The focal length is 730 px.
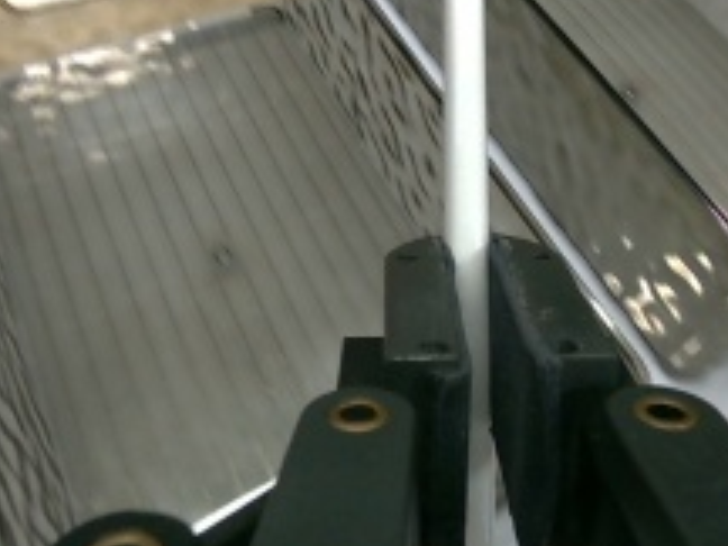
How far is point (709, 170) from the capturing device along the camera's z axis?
318 mm

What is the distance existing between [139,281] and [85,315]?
0.022 metres

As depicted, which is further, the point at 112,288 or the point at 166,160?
the point at 166,160

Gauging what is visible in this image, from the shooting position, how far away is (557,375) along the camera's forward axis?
0.215ft

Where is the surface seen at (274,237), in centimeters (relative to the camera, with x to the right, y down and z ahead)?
(-3.5, -1.4, 29.0)

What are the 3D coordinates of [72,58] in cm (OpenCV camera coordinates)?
(-13.1, -9.7, 33.4)

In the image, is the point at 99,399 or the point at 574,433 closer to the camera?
the point at 574,433

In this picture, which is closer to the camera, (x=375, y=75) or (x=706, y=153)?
(x=375, y=75)

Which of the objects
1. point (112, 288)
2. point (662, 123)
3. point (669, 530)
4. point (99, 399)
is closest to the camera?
point (669, 530)

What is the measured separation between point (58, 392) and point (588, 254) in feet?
0.657

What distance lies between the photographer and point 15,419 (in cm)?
21.0

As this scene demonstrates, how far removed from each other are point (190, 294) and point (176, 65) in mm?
120

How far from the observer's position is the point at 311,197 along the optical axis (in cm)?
30.1

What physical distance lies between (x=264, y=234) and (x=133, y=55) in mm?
117

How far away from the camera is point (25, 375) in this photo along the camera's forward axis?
0.806 feet

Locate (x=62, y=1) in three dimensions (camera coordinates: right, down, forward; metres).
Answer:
(-0.128, -0.116, 0.314)

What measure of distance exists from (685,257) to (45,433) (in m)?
0.215

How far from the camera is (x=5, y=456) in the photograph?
0.601 feet

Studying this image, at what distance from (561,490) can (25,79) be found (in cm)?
32.6

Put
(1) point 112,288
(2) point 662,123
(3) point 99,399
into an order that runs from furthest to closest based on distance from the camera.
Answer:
(2) point 662,123, (1) point 112,288, (3) point 99,399

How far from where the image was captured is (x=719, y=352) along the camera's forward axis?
0.241 metres

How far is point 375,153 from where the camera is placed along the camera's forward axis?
11.99 inches

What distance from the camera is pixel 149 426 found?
0.250 meters
